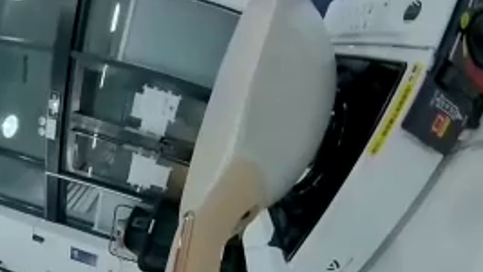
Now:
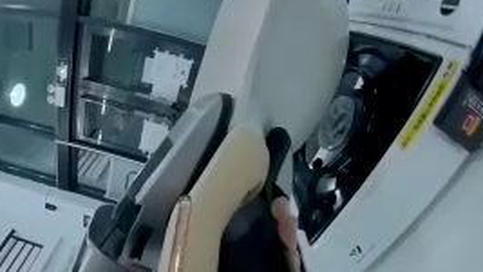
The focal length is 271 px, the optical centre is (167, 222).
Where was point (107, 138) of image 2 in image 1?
[97, 171]
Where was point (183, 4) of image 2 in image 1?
[173, 42]
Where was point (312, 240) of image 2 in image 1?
[288, 257]
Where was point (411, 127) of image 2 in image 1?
[380, 134]
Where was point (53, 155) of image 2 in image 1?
[42, 186]
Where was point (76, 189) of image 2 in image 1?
[65, 221]
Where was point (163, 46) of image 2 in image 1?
[153, 82]
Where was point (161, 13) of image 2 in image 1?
[152, 51]
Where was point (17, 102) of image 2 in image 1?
[9, 133]
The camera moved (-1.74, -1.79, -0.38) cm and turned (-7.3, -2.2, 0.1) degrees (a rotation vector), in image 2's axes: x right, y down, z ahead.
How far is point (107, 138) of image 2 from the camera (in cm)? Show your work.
Same point in image 1: (97, 171)
Lens distortion: small
With the camera's turn undone = (97, 171) rotated by (7.3, 2.2, -0.1) degrees = (106, 135)
Disparity in y = 135 − 138 = -3 px, too small to triangulate
Depth by eye ≈ 358.5 cm
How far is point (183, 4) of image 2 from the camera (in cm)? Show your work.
Same point in image 1: (173, 42)
Lens distortion: too large to triangulate
Depth by eye ≈ 235.5 cm
